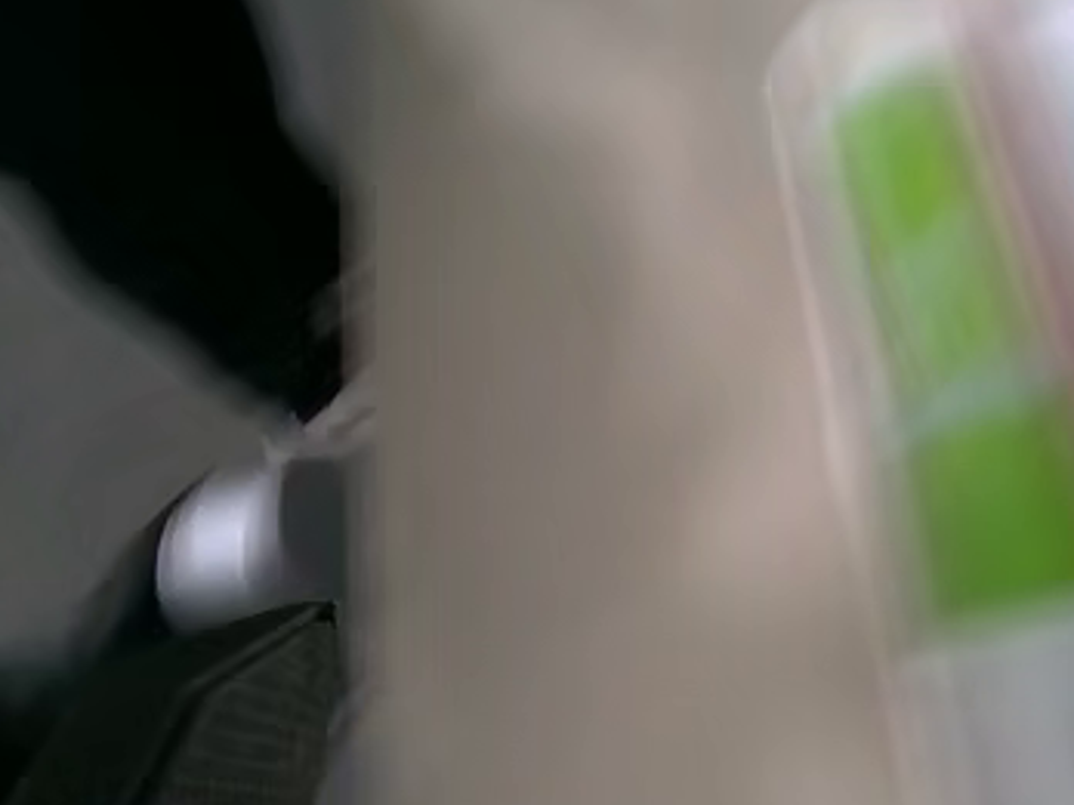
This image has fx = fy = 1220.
width check, the green highlighter vs 0.06 m: is it wider
Reply YES or NO.
NO
